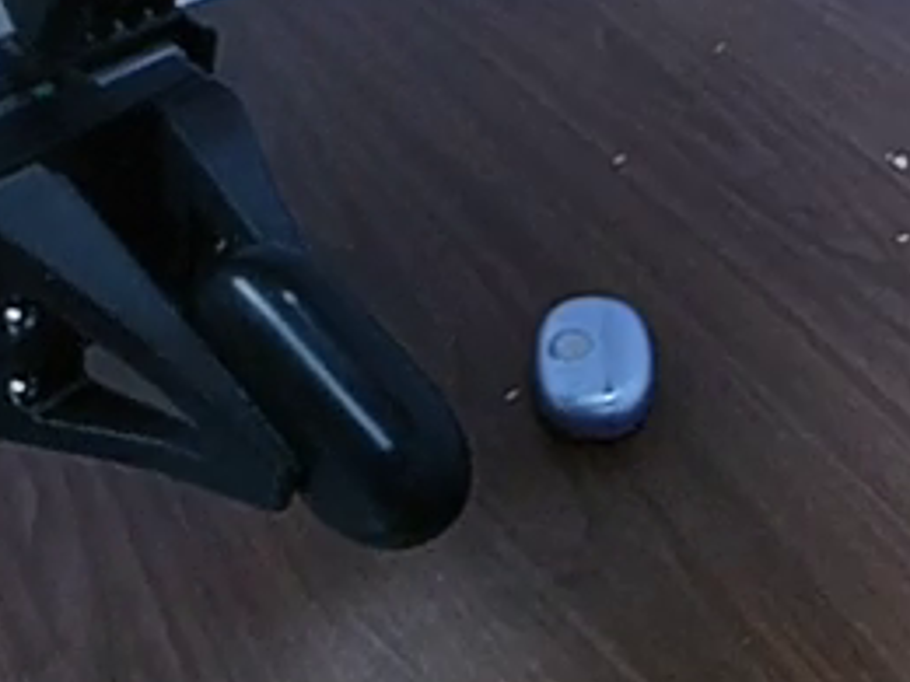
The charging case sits 0.462 m from the camera.
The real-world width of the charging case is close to 0.048 m.
